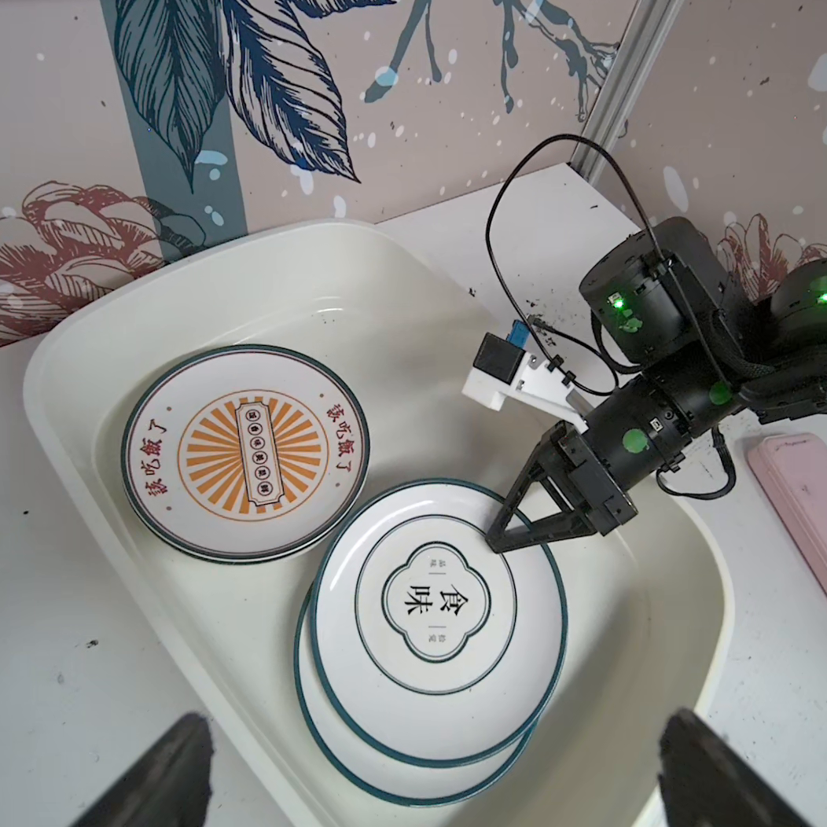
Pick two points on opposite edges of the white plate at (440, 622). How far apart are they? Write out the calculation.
Physical span: about 18.5 cm
Edge pixels: (344, 527), (530, 725)
Apparent span = sqrt((530 - 344)^2 + (725 - 527)^2) = 272 px
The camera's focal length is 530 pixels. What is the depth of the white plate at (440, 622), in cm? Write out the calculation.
Depth = focal length * physical span / apparent span = 530 * 18.5 / 272 = 36.0 cm
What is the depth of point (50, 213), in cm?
41.9
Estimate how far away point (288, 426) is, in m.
0.438
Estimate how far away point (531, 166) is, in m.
0.790
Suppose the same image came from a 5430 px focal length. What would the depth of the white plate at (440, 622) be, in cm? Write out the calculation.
Depth = focal length * physical span / apparent span = 5430 * 18.5 / 272 = 369.3 cm
